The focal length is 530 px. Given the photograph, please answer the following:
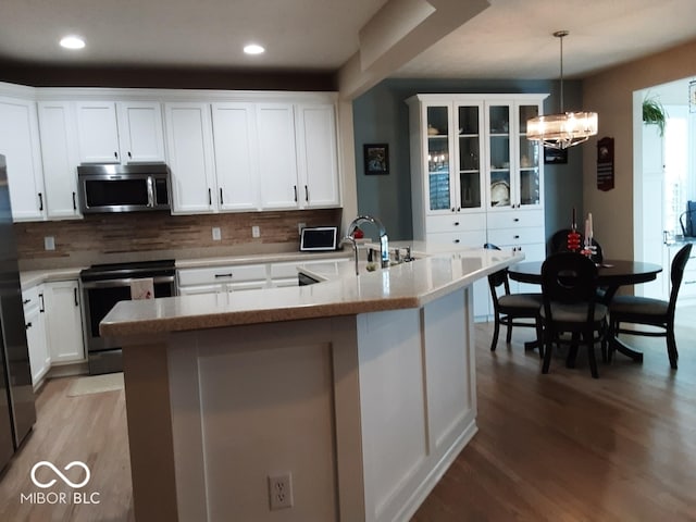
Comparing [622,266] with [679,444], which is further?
[622,266]

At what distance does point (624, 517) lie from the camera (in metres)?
2.12

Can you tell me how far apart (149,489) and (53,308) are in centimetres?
318

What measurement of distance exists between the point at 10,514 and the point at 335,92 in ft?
13.3

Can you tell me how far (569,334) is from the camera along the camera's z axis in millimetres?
4918

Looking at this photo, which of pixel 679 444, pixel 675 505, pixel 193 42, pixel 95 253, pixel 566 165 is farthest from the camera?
pixel 566 165

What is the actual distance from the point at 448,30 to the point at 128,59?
2.79 m

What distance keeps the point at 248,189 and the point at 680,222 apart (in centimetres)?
529

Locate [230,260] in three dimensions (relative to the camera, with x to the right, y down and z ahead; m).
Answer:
(-1.04, 0.00, 4.68)

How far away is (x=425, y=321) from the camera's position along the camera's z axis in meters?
2.36

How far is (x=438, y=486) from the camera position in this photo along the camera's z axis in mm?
2400

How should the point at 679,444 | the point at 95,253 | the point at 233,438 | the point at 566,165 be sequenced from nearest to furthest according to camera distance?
the point at 233,438
the point at 679,444
the point at 95,253
the point at 566,165

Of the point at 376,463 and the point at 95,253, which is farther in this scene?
the point at 95,253

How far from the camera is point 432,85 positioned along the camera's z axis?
5.60 m

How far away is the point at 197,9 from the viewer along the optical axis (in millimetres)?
3338

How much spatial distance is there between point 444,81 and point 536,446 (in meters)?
4.05

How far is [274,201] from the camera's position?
4.99m

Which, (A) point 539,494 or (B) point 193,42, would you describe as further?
(B) point 193,42

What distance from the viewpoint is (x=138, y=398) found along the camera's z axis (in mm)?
1619

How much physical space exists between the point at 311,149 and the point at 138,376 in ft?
12.2

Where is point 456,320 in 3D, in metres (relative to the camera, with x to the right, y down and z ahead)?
(0.55, 0.30, 2.71)

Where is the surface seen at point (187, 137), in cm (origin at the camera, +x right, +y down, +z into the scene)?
(-143, -110, 472)

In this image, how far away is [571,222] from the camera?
6.09 meters
